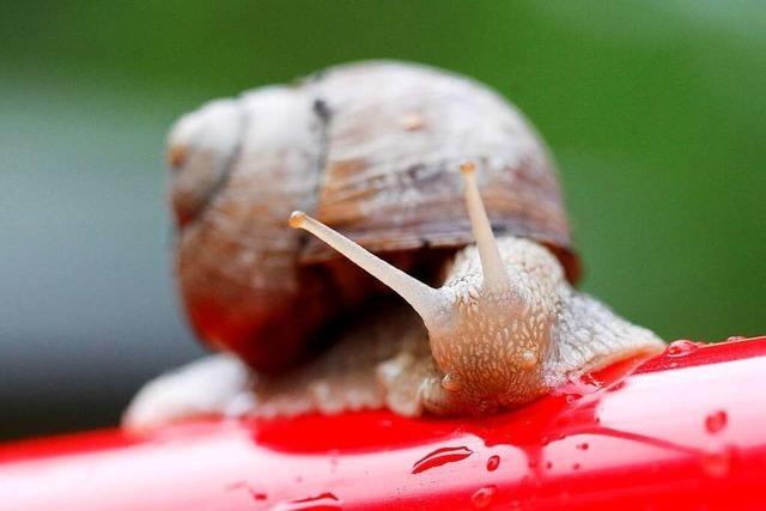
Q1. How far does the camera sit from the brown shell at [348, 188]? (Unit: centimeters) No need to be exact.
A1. 14

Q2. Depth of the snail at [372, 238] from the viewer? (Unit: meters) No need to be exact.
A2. 0.13

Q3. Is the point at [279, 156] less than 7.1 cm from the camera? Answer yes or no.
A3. No.

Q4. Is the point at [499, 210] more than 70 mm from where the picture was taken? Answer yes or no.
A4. Yes.

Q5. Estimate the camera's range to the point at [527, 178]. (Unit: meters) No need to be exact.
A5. 0.14

